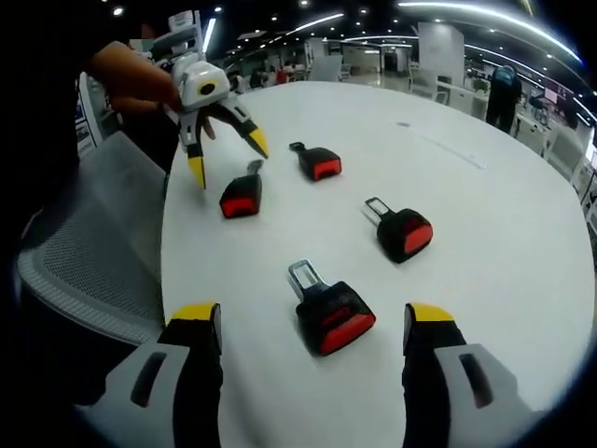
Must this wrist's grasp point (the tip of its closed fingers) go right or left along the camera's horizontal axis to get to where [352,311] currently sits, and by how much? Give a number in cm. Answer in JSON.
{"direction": "right", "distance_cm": 3.1}

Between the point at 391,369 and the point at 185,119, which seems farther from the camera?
the point at 185,119

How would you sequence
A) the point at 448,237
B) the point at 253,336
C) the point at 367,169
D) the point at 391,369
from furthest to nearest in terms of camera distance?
the point at 367,169 > the point at 448,237 > the point at 253,336 > the point at 391,369

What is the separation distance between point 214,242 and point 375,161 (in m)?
0.306

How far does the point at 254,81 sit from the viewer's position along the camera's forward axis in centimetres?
411.5

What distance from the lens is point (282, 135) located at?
49.0 centimetres

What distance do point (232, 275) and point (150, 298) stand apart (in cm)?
13.4

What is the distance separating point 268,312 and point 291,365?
2.19 inches

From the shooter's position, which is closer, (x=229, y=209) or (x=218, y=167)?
(x=229, y=209)

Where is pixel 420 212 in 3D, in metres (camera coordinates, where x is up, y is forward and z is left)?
(0.013, 0.233, -0.156)

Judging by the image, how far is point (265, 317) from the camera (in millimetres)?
165

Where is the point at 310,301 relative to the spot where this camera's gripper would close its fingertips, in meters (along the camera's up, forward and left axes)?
(0.000, 0.020, -0.001)

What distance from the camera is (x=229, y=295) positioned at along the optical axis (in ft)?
0.606

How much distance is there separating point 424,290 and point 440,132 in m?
0.549

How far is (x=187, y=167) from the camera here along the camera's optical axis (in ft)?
1.485

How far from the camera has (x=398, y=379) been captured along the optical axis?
10.7 cm

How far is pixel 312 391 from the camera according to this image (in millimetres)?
112

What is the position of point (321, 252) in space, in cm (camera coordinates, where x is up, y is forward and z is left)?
(-3.3, 21.2, -1.9)

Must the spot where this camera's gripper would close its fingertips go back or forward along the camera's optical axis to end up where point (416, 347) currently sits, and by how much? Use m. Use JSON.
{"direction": "back", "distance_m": 0.068}

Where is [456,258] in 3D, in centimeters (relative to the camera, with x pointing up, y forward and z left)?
(-4.2, 17.4, -17.5)

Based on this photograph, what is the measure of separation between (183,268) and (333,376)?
212mm

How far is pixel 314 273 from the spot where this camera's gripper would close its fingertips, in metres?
0.069

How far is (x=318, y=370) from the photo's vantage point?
12.5 cm

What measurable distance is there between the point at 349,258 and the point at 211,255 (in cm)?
16.6

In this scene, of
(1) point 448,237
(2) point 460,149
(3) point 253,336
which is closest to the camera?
(3) point 253,336

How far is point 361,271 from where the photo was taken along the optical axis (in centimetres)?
18.8

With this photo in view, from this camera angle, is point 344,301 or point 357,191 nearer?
point 344,301
